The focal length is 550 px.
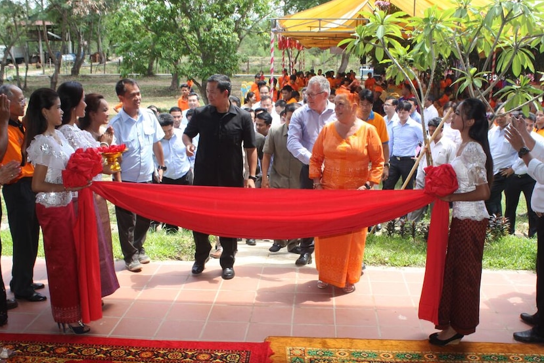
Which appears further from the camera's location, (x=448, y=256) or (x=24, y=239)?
(x=24, y=239)

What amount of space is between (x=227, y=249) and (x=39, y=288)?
66.1 inches

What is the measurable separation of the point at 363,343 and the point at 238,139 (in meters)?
2.15

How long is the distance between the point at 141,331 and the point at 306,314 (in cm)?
128

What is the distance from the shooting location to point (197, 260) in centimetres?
528

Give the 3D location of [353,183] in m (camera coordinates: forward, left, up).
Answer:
(4.80, -0.71, -0.02)

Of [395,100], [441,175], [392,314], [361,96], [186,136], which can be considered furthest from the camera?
[395,100]

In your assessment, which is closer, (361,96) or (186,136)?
(186,136)

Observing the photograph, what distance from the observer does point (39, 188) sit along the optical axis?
3793 mm

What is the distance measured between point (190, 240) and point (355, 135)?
8.13ft

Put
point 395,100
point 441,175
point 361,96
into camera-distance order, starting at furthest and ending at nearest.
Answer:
point 395,100
point 361,96
point 441,175

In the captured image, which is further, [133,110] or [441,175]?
[133,110]

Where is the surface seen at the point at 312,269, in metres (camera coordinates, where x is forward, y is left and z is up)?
(5.42, -0.40, -0.87)

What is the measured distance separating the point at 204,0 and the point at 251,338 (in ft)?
49.8

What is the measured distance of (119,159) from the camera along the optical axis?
14.2 feet

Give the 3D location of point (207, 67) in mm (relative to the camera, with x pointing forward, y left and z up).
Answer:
(17778, 2075, 3656)

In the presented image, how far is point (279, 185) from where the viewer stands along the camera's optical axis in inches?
238

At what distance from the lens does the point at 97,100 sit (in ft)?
15.1

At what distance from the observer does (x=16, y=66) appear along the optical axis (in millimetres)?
23021

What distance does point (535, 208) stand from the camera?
3984 mm

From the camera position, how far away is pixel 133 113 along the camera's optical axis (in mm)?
5284

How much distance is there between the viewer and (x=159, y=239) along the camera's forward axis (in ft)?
20.9

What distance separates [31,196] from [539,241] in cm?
395
